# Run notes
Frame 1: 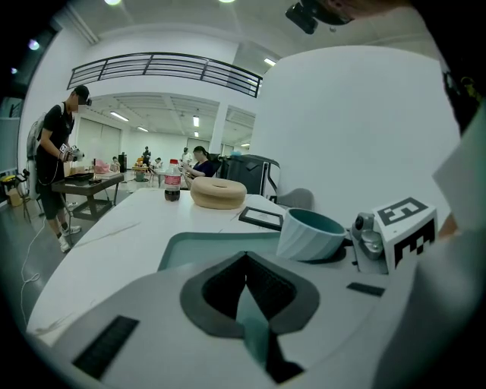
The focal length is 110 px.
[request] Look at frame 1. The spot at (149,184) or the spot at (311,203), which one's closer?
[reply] the spot at (311,203)
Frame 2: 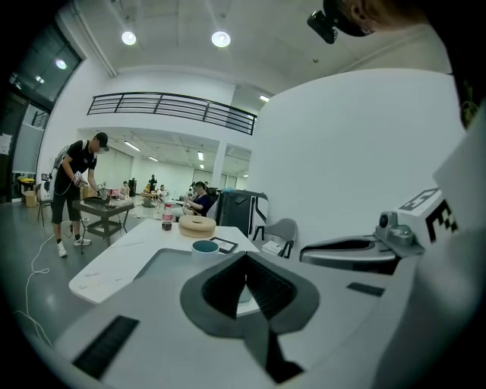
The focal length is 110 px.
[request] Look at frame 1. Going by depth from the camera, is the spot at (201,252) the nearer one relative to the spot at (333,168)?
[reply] yes
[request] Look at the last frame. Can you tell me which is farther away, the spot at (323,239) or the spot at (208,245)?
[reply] the spot at (323,239)
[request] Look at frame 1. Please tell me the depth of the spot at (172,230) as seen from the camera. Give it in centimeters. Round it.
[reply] 25 cm
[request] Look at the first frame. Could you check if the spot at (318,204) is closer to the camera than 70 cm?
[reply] no
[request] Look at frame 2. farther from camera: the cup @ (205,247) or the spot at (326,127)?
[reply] the spot at (326,127)
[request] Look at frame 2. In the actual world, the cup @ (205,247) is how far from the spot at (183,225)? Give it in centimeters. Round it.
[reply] 33 cm
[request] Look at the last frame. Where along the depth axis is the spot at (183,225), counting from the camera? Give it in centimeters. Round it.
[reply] 59 cm
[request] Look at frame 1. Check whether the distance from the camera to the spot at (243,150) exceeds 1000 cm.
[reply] no
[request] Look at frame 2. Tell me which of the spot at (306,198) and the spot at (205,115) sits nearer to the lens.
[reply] the spot at (306,198)
